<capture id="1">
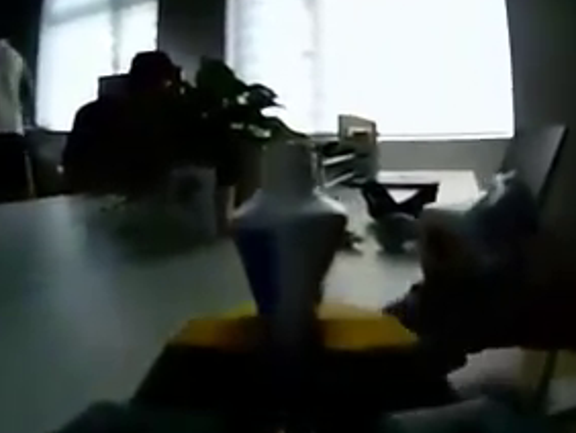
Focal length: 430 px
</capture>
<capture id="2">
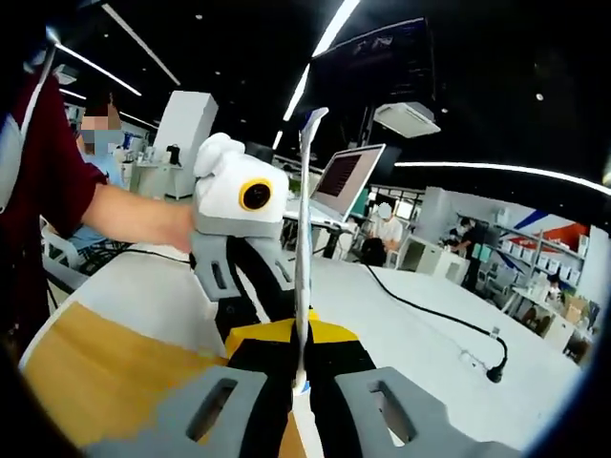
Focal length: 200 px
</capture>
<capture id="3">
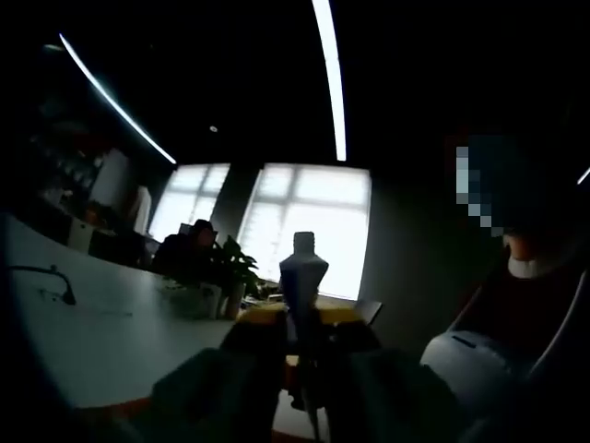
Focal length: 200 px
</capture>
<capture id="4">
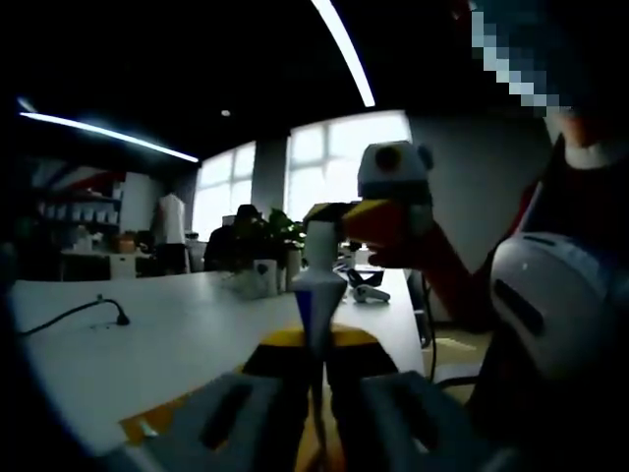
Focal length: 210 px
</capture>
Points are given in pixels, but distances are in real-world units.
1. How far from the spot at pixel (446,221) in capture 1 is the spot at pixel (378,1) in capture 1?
2.56 m
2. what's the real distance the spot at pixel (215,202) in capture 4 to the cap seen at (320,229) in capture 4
4.35 m
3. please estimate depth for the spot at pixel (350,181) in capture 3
2.94 m
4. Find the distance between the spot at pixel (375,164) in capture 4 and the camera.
0.19 m
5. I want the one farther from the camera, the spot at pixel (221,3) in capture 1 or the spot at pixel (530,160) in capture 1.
the spot at pixel (221,3) in capture 1
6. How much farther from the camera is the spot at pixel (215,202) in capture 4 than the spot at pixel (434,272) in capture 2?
0.90 m
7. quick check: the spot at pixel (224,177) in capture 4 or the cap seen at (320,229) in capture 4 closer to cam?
the cap seen at (320,229) in capture 4
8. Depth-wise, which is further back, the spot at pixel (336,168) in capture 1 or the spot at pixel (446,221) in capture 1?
the spot at pixel (336,168) in capture 1
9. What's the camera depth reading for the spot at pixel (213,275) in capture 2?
0.13 m
